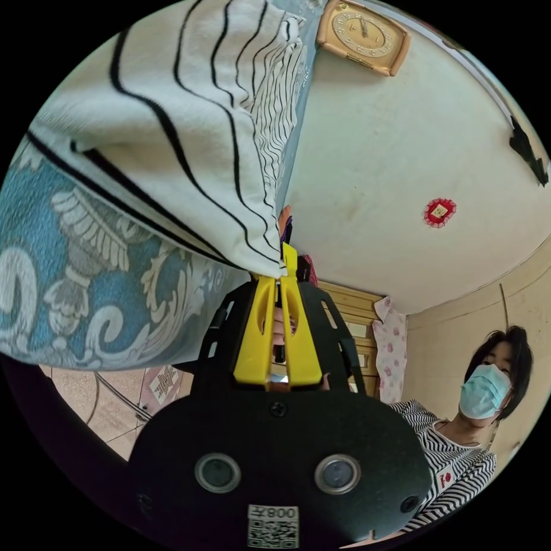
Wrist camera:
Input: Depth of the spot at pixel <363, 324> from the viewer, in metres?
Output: 2.859 metres
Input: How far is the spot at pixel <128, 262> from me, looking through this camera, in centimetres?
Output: 9.8 centimetres
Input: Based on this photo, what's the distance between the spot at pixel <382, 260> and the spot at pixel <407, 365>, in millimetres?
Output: 2398 millimetres
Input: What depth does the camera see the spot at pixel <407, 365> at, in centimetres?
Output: 249.1 centimetres
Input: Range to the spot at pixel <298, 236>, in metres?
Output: 2.176 metres
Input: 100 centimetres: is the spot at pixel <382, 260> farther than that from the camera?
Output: yes
